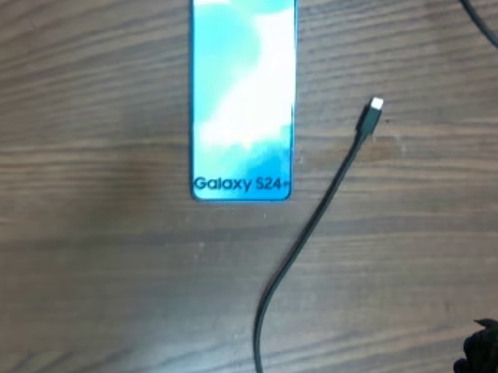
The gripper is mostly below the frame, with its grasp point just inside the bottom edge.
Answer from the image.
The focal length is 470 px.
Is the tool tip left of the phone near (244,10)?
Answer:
Yes
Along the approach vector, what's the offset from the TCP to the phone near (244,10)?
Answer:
That'd be 11.1 inches.
